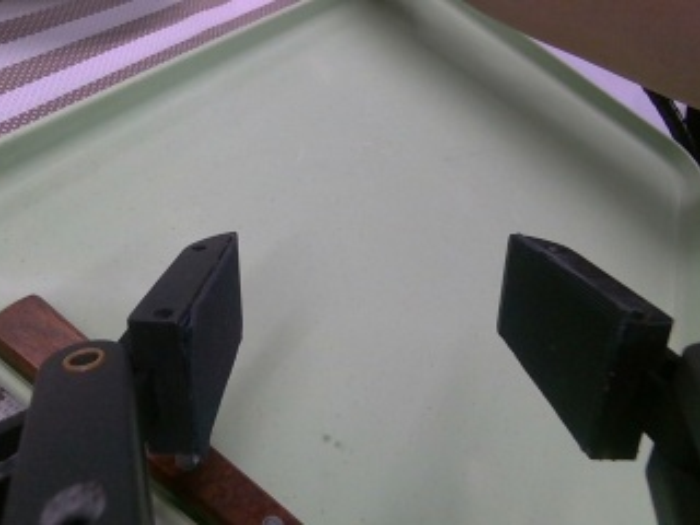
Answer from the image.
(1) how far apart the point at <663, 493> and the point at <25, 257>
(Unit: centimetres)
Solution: around 16.2 cm
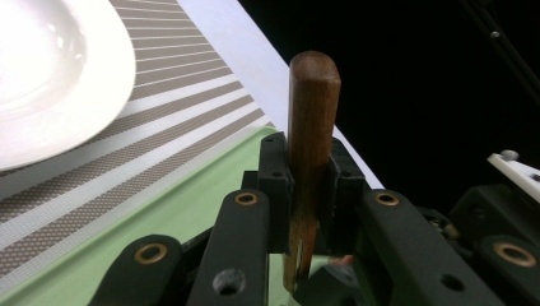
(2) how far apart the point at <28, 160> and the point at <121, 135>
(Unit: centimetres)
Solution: around 8.2 cm
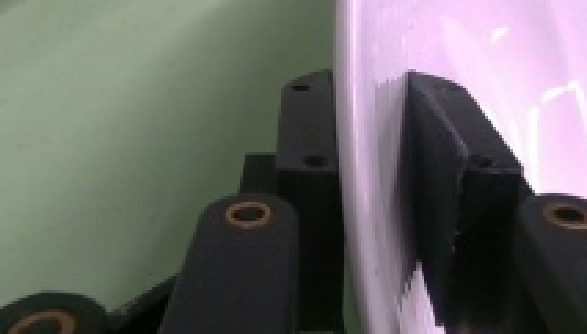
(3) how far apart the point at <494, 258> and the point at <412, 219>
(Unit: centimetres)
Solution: around 1.6 cm
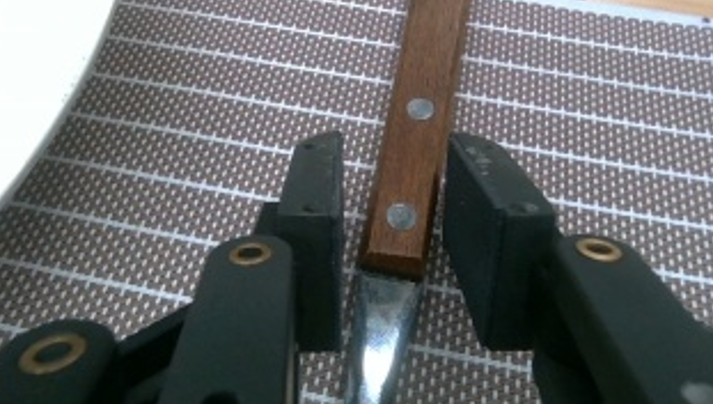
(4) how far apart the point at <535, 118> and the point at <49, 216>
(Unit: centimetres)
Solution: around 11.9 cm
